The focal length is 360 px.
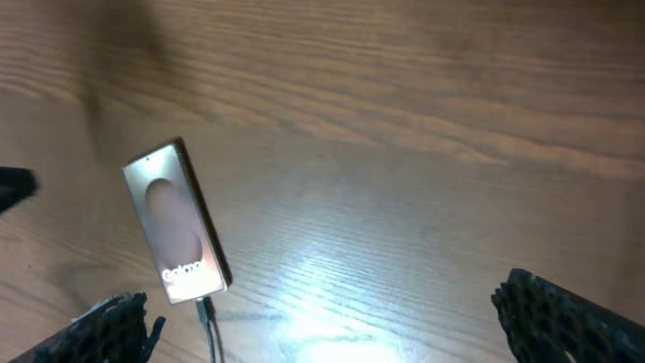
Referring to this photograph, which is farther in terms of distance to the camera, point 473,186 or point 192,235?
point 192,235

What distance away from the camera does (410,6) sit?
0.311 metres

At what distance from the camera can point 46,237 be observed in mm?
423

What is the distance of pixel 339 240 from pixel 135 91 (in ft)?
0.889

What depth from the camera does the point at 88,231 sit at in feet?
1.337

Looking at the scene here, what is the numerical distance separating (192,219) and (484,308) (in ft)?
0.948

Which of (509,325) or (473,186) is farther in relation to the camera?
(473,186)

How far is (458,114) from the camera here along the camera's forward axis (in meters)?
0.308

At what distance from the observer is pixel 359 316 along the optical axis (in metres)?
0.339

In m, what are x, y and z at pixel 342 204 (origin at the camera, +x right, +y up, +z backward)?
(0.019, -0.021, -0.336)

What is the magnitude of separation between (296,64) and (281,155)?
0.288 feet

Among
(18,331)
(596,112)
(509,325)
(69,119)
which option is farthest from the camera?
(18,331)

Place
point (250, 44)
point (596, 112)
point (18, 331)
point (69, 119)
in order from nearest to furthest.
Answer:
point (596, 112), point (250, 44), point (69, 119), point (18, 331)

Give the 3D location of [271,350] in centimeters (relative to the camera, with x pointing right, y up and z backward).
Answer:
(-5.3, -17.3, -36.2)

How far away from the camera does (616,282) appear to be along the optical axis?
28.9 cm

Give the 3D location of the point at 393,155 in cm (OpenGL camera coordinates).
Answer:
(6.3, 2.3, -32.3)

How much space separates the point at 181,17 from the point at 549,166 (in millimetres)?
373

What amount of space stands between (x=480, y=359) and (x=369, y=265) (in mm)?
124

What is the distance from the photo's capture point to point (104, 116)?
1.286 ft

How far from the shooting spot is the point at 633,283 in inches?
11.30

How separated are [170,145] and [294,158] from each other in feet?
0.434

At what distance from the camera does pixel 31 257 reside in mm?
431

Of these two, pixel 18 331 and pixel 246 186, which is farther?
pixel 18 331
